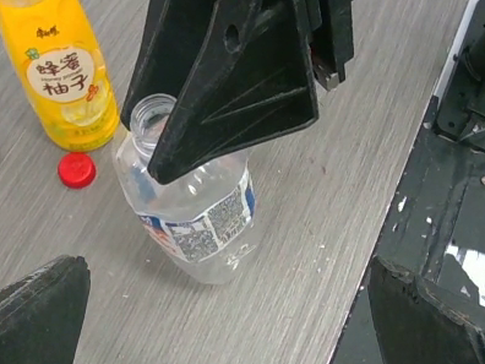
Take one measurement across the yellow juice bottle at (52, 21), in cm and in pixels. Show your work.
Physical size: about 5.6 cm
Endpoints: (4, 43), (84, 8)
Size in pixels = sqrt((84 - 4)^2 + (43 - 8)^2) = 87 px
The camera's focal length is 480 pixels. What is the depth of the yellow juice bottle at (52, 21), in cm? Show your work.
Depth = focal length * physical size / size in pixels = 480 * 5.6 / 87 = 30.9 cm
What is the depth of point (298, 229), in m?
0.429
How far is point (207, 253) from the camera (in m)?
0.298
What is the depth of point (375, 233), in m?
0.435
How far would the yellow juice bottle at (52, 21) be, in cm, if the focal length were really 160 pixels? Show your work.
Depth = focal length * physical size / size in pixels = 160 * 5.6 / 87 = 10.3 cm
